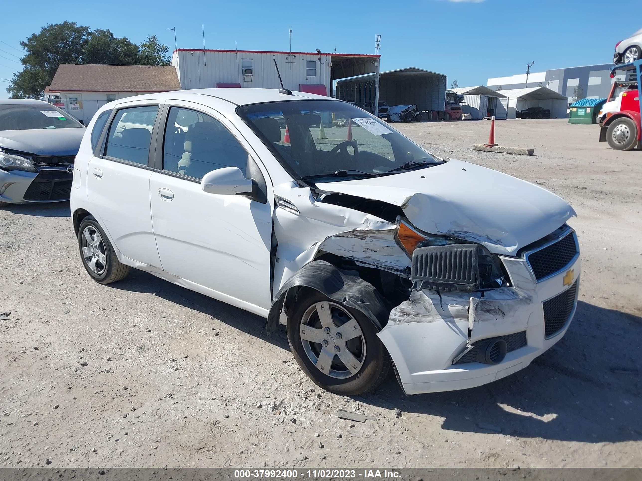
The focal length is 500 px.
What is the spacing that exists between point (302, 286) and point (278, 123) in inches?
53.8

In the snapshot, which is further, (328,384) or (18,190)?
(18,190)

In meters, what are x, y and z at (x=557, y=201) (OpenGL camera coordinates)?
(1.62, 0.27, -3.43)

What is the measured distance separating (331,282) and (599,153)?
1558cm

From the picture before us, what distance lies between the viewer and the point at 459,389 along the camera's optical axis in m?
2.72

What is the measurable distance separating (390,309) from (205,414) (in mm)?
1310

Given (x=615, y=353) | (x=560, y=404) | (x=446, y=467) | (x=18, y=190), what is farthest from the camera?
(x=18, y=190)

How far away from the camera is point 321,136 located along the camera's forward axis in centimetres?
401

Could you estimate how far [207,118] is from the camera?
12.7ft

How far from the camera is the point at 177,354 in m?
3.77

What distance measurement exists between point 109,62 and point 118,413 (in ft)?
223

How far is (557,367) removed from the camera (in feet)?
11.3

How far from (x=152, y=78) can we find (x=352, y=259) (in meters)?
46.4

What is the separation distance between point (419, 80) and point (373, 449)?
56.8 meters

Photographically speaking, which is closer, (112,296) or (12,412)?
(12,412)

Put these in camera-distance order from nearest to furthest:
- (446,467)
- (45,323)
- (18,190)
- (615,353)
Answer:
(446,467), (615,353), (45,323), (18,190)

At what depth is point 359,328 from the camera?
2943 mm

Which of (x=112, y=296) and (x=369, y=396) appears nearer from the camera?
(x=369, y=396)

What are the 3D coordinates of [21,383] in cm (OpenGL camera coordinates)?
(-206, -98, -344)

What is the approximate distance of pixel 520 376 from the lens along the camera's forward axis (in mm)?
3312

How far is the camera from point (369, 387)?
302 cm

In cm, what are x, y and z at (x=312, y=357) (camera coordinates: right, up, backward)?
(-5, -76, -323)

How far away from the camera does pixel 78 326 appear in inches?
168
